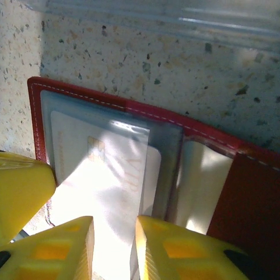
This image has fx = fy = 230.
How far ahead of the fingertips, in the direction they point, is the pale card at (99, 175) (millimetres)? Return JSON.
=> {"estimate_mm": 13}
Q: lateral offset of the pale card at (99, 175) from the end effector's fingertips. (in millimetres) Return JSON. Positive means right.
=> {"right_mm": -7}
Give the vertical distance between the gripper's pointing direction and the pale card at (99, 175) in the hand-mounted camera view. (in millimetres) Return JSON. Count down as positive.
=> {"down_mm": -17}
